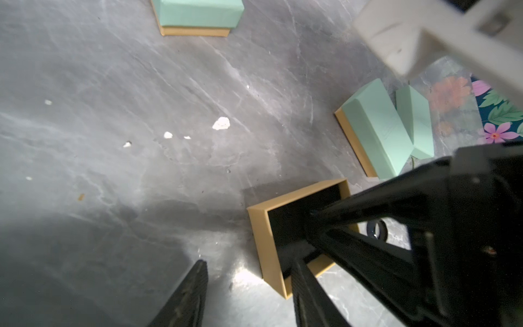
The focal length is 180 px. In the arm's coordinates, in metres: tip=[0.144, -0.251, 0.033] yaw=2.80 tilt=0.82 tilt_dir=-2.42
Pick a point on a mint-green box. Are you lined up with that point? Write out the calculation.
Mint-green box: at (376, 133)
Going straight down, the gripper lands at: (234, 257)
Gap right in the picture: about 0.123 m
Gap up in the picture: about 0.090 m
Picture right, in the arm's axes = (cos(yaw), sin(yaw)) = (cos(2.80), sin(2.80)) = (-0.942, 0.335)
Picture up, in the arm's axes = (-sin(yaw), cos(yaw)) = (-0.335, -0.942)
Move = gap right * picture right + gap up * picture up = 0.123 * (-0.942, 0.335) + 0.090 * (-0.335, -0.942) = (-0.146, -0.044) m
Target = tip + move = (0.144, -0.251) + (-0.146, -0.044) = (-0.002, -0.295) m
Length of the move = sqrt((-0.146)^2 + (-0.044)^2) = 0.152 m
Lined up (within 0.02 m)? 0.152 >= 0.02, so no
